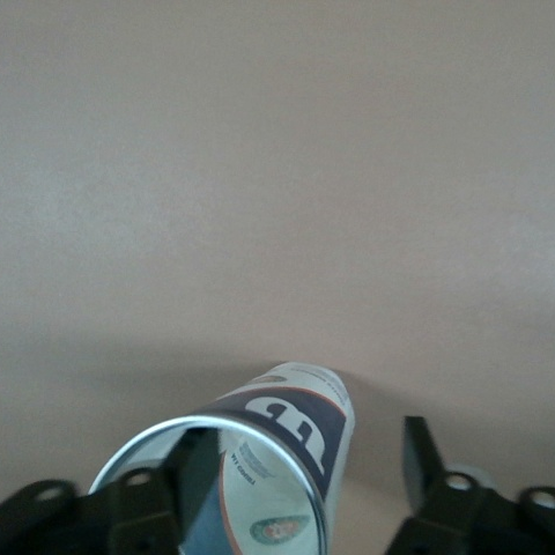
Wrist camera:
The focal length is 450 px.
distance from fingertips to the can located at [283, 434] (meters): 0.02
